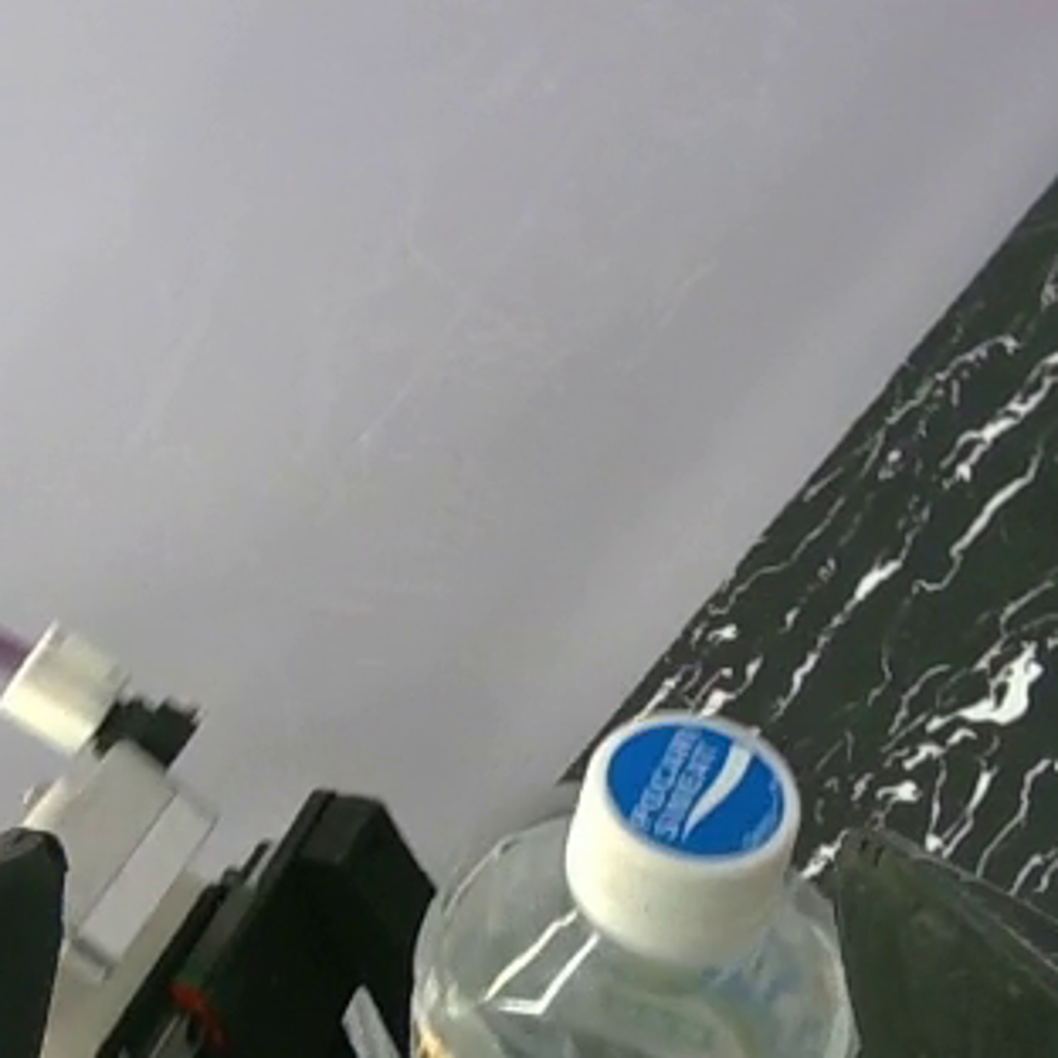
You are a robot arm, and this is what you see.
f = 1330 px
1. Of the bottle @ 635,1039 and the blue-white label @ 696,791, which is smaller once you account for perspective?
The blue-white label.
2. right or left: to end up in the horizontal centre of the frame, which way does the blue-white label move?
Left.
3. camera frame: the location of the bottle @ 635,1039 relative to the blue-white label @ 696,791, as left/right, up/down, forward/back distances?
7 millimeters left, 36 millimeters down, 12 millimeters forward.
